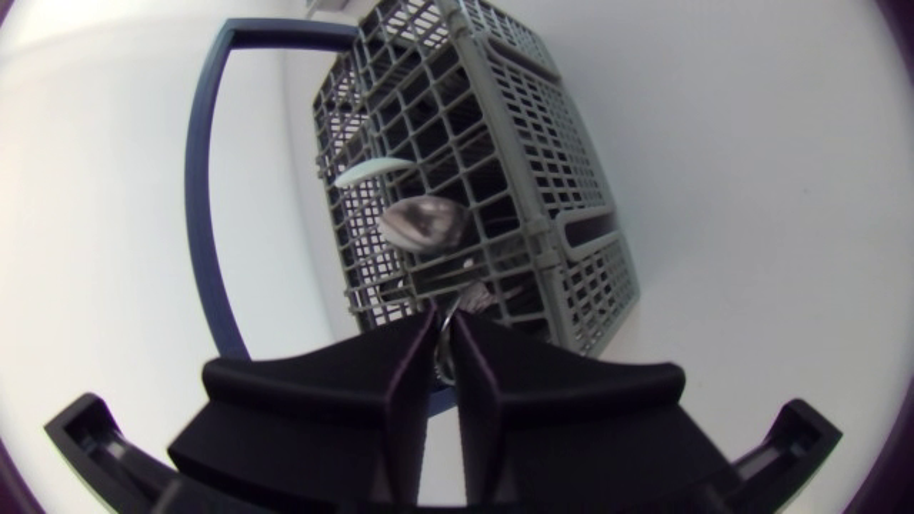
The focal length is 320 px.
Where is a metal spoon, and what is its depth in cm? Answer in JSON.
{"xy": [424, 220], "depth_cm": 12.3}
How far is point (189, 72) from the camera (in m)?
0.49
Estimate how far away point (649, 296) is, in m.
0.18
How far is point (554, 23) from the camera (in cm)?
19.8
